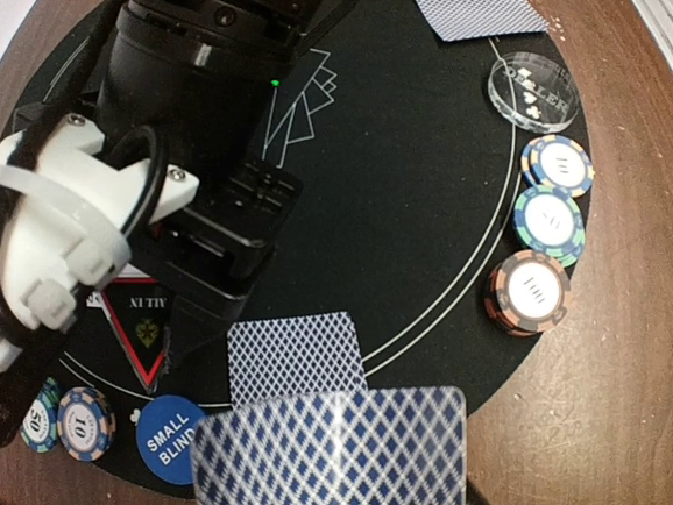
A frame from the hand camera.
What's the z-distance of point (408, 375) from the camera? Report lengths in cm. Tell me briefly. In this image, the depth of point (408, 375) is roughly 17.6 centimeters.
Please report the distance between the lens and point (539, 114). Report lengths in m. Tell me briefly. In camera coordinates, point (539, 114) has a depth of 0.204 meters.
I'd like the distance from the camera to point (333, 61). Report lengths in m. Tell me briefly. The z-distance from the camera to point (333, 61) is 0.237 meters.
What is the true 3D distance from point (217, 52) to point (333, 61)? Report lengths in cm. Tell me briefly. The estimated distance from point (333, 61) to point (217, 52) is 16.8 centimeters.
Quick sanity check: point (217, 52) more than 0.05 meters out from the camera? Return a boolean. true
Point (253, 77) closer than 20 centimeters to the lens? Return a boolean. true
